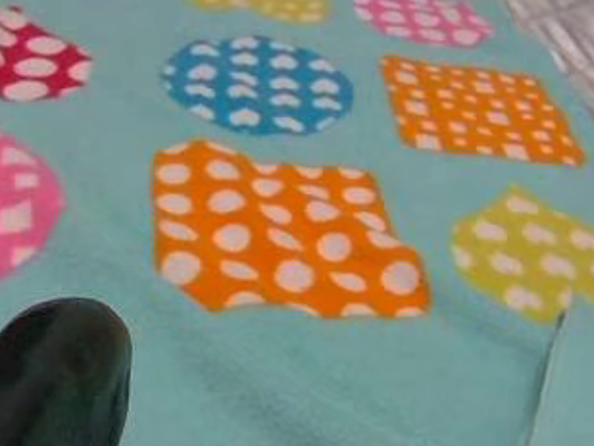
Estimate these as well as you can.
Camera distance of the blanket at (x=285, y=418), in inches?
11.8
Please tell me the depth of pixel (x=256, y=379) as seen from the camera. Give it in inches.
12.4
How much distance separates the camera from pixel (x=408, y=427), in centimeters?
30.5
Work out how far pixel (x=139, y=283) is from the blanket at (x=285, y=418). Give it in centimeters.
9.8
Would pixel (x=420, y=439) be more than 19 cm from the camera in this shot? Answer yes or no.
Yes
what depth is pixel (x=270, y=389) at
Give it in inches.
12.2
